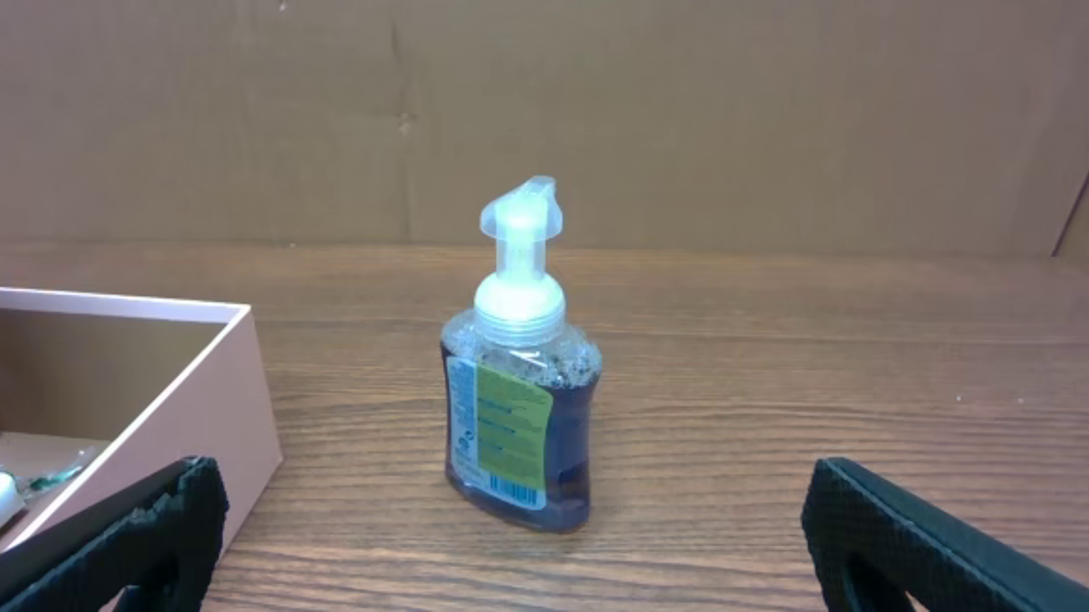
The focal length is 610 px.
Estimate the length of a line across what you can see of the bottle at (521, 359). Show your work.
Real size ≈ 17.1 cm
Opposite edges: (521, 186), (521, 524)
Size in pixels = 524 - 186 = 338 px
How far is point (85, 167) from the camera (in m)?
0.610
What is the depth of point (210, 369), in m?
0.274
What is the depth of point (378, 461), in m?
0.357
